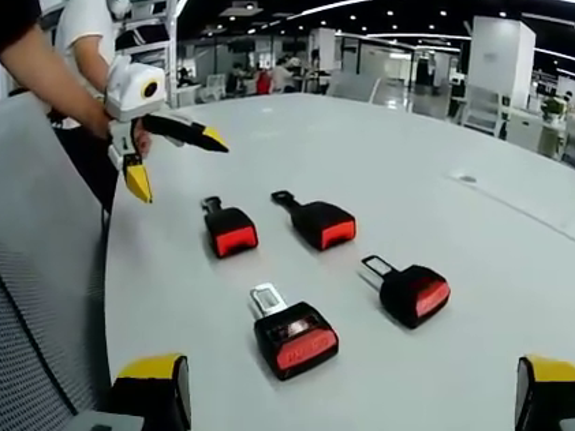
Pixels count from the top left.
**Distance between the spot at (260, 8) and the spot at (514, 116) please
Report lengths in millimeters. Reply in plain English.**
Roughly 5961 millimetres in a straight line.

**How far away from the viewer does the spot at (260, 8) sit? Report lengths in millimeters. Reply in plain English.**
I'd estimate 5688 millimetres.

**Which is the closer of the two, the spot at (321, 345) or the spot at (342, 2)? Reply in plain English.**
The spot at (321, 345) is in front.

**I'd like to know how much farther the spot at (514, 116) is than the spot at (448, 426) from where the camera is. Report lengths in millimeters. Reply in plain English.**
2584 millimetres.

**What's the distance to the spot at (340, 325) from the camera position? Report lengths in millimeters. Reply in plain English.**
The spot at (340, 325) sits about 232 millimetres away.

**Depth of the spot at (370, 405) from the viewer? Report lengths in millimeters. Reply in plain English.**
It's roughly 161 millimetres from the lens.

